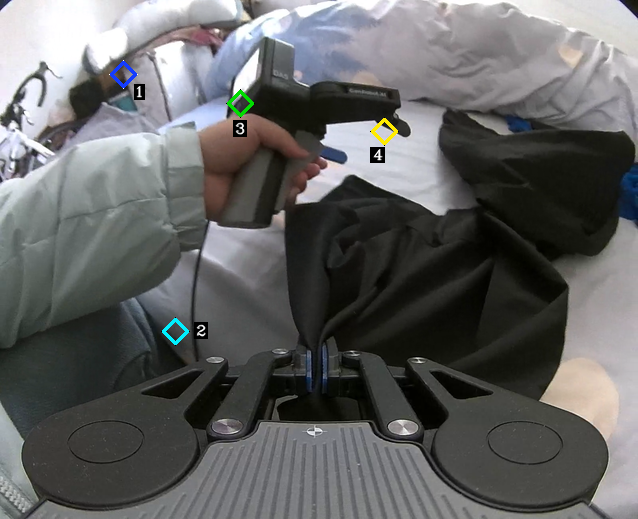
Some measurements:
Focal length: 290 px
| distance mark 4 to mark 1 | 138.9 centimeters |
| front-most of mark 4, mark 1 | mark 4 |
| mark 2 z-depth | 29.7 centimeters |
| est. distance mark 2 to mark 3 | 24.5 centimeters |
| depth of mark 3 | 25.5 centimeters |
